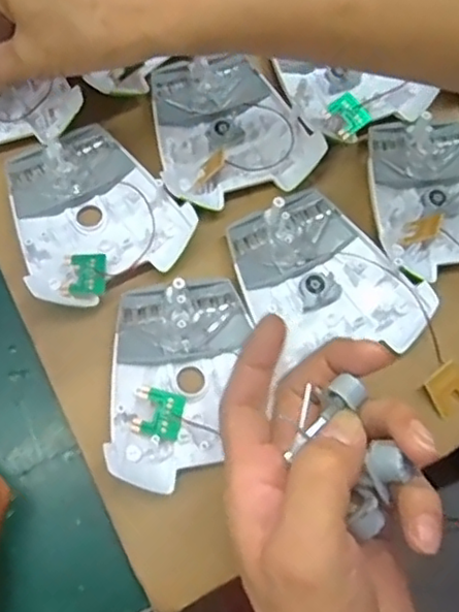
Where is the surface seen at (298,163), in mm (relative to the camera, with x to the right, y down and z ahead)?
(42, -90, 410)

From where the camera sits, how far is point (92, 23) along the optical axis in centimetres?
30.2

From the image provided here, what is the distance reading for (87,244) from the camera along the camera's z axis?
38.9 centimetres

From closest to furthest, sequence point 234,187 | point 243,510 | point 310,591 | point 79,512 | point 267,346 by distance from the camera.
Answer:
point 310,591
point 243,510
point 267,346
point 79,512
point 234,187

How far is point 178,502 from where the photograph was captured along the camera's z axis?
35.5cm

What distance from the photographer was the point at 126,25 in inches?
11.78

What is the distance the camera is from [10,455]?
0.361 meters

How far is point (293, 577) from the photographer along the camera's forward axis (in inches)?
9.69

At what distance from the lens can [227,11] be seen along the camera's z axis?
0.294 m

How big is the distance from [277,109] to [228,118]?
33mm

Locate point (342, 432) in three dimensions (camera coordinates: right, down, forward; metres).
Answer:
(0.045, 0.050, 0.276)

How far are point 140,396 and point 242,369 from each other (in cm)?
7.2

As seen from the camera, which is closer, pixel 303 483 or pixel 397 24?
pixel 303 483

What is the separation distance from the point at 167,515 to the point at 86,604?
59mm

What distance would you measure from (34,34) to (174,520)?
0.855 feet

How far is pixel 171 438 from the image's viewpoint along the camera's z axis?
1.165 ft

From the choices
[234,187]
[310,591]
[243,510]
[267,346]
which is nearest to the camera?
[310,591]

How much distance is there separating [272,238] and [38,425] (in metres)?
0.175

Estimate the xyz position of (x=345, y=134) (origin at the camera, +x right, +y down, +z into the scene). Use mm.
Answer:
(74, -112, 425)

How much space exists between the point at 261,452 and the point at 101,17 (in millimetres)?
214

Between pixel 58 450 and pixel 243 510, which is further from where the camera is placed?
pixel 58 450

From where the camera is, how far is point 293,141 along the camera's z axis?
414 millimetres

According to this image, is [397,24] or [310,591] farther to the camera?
[397,24]
